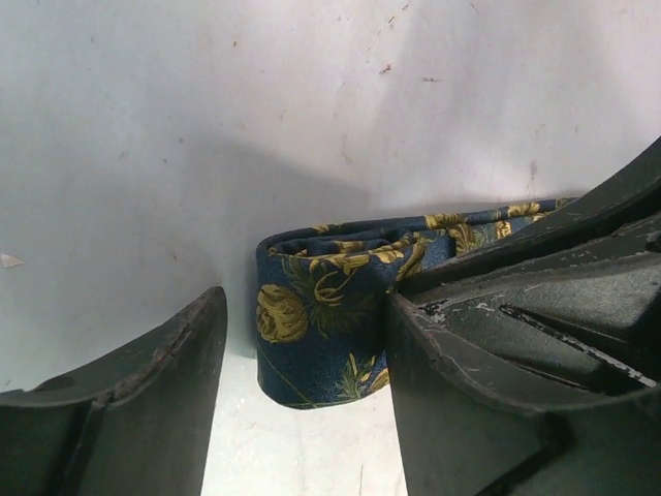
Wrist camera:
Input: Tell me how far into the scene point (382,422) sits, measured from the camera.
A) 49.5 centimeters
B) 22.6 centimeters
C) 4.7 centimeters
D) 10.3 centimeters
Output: B)
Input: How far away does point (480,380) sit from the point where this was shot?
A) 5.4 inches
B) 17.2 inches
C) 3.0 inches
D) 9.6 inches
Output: C)
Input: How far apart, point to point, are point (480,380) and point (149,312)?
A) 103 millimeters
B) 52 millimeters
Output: A)
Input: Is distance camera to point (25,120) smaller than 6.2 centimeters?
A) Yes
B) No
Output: B)
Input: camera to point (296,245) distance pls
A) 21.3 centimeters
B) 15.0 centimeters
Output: B)
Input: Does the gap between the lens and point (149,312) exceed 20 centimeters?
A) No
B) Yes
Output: A)
